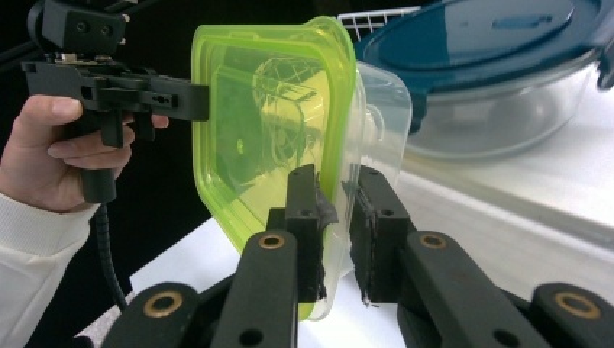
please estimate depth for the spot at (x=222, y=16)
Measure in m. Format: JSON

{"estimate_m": 1.151}

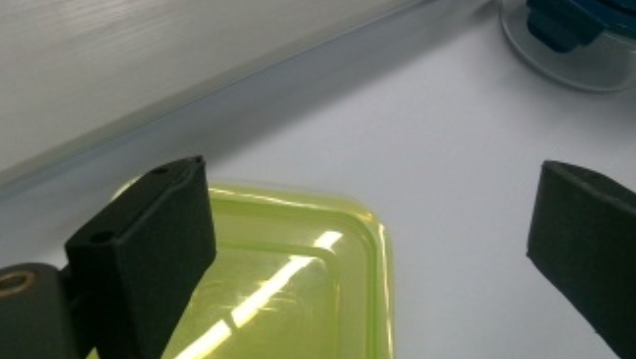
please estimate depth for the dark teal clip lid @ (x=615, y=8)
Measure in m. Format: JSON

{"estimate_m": 0.259}

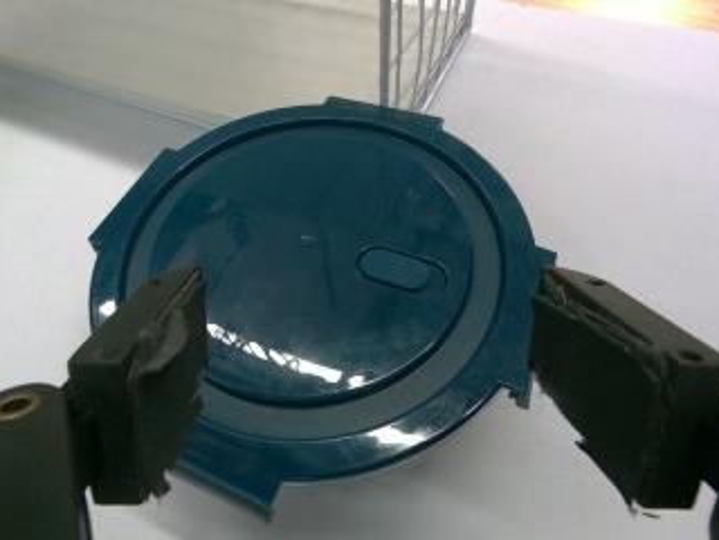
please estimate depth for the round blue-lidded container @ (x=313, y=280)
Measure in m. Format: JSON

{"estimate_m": 0.166}

